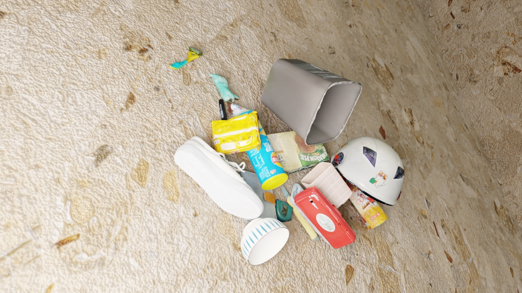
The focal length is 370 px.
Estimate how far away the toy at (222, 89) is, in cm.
104.3
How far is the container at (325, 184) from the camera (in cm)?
106.9
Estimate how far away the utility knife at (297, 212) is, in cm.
103.3
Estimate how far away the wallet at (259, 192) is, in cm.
94.7
